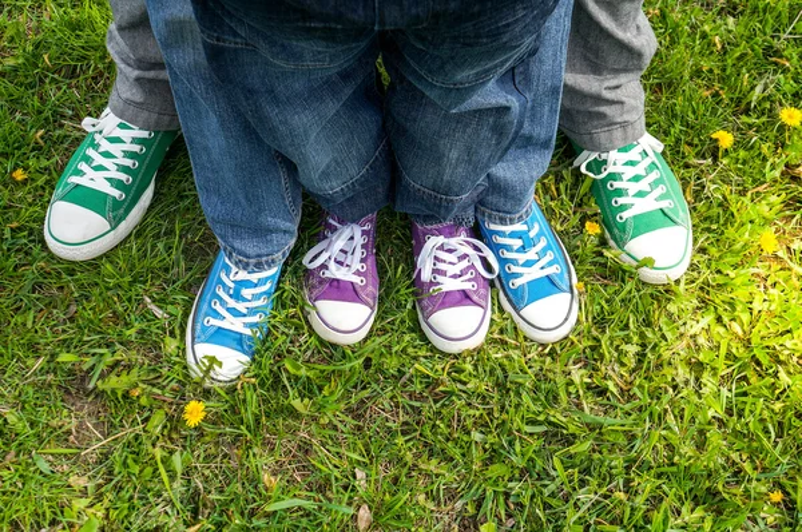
Q: how far away is the gray pant cuff at (608, 135) from the camera in this shot
(Unit: meters) A rough figure will do. Leave out the unit.
A: 1.4
Q: How far into the scene is the purple sneaker at (342, 280), counting from the camera? (Unit: meters) A rough figure will do. Leave out the unit.
A: 1.4
Q: Please report the distance between the lens and the canvas shoe upper at (104, 187). (Unit: meters) A rough figure will do. Leave out the unit.
A: 1.4
Q: how far away is the purple sneaker at (342, 280) from the canvas shoe upper at (104, 187)
(Unit: meters) A rough figure will do. Leave out the unit.
A: 0.3
Q: What is the depth separation between the point at (547, 447) and the point at (98, 79), the farther of the two? (Unit: meters) A rough figure will do. Leave out the unit.
A: 0.2
Q: how far is it the blue sneaker at (533, 277) to the gray pant cuff at (608, 135)
(Unit: meters) A rough figure will do. Leave out the unit.
A: 0.2
